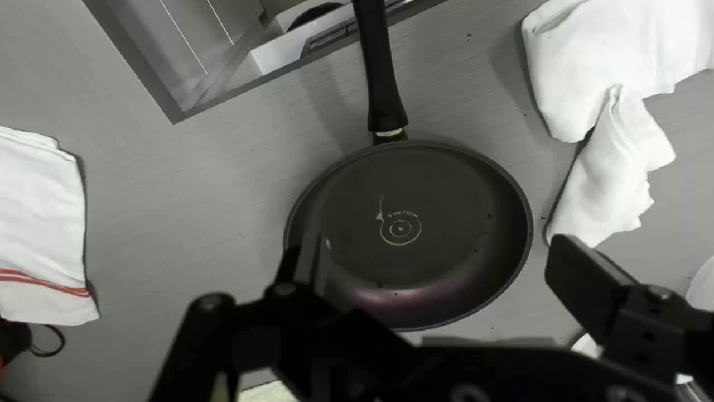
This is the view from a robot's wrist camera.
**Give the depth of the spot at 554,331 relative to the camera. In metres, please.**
0.715m.

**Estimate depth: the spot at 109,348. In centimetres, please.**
74.2cm.

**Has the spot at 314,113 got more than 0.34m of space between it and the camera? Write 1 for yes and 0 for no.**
1

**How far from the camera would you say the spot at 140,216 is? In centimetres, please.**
57.2cm.

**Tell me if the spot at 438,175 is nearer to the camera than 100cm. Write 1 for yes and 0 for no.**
1

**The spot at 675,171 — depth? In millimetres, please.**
526mm.

